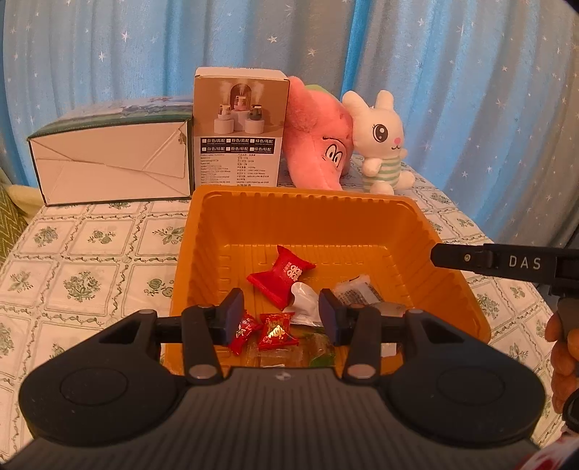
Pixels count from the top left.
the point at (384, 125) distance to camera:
39.2 cm
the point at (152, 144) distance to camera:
32.8 cm
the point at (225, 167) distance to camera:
40.0 cm
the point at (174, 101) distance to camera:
40.3 cm
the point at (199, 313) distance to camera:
9.0 cm
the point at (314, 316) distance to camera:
24.0 cm
